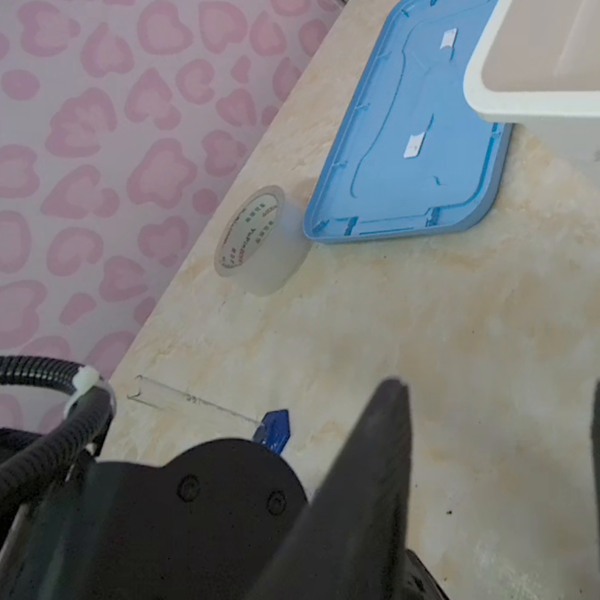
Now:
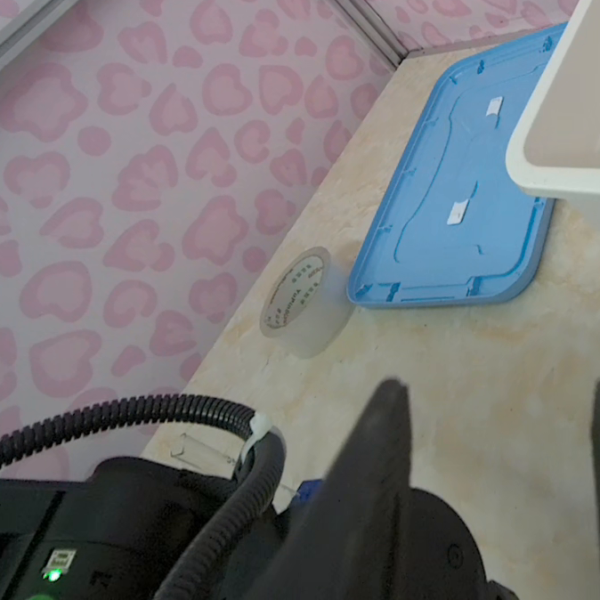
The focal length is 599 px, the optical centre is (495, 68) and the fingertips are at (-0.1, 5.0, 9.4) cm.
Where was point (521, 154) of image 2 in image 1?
[478, 80]
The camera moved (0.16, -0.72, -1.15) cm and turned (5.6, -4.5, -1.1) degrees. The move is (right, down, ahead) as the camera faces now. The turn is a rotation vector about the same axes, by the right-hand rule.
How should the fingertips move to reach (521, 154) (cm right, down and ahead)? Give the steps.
In image 1: (478, 80)
Lens distortion: small, but non-square pixels can throw off triangulation
Depth ≈ 34.0 cm
Right of the camera ≈ 1.5 cm
Down from the camera ≈ 4.6 cm
Offset = (right, down, depth) - fingertips = (1.5, 4.6, 34.0) - (-0.1, 5.0, 9.4) = (1.6, -0.4, 24.6) cm
If I closed now, would that point be between the fingertips? no
